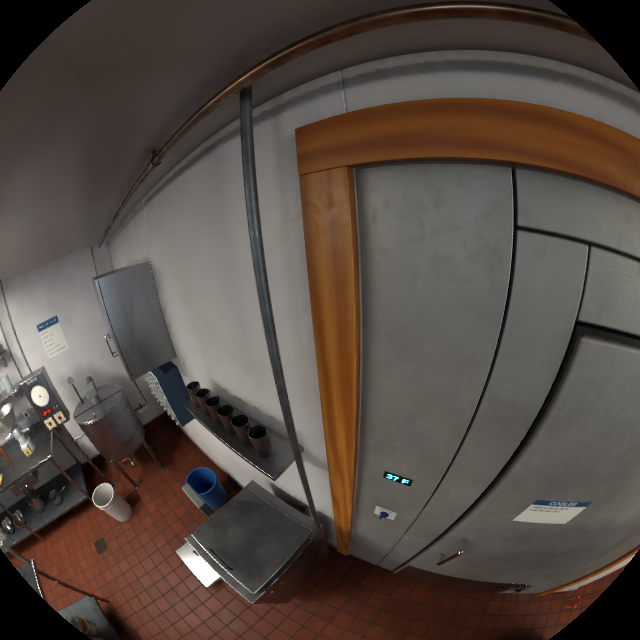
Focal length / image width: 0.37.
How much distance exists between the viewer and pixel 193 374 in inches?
43.93

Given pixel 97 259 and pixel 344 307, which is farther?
pixel 97 259

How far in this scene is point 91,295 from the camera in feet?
5.710

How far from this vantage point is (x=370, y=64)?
0.216m

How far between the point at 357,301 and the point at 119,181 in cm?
89.1

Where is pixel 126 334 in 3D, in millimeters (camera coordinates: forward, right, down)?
(915, -975, 73)

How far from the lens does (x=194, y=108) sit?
0.963 feet

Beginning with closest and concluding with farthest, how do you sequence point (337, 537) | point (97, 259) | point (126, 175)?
point (126, 175) → point (337, 537) → point (97, 259)

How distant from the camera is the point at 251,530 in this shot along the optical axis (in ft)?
2.630

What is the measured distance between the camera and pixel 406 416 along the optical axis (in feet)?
1.482

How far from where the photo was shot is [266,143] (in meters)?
0.383

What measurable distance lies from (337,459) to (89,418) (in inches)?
91.10

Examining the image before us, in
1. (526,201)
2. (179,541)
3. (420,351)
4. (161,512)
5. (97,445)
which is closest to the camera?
(526,201)

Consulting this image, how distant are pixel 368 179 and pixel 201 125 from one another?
0.433 meters

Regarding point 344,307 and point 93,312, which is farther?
point 93,312

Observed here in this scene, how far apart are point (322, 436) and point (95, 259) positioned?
113.37 inches

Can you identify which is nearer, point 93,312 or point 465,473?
point 465,473

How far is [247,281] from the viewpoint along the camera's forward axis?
56.4 cm

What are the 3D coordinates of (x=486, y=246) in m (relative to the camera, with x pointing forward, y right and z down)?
(0.265, 0.234, -0.103)

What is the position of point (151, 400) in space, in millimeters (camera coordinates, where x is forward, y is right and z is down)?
(2512, -2278, 1088)

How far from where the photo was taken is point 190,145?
470mm

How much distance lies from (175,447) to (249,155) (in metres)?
3.175

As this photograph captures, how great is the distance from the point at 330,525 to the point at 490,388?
1.292 meters
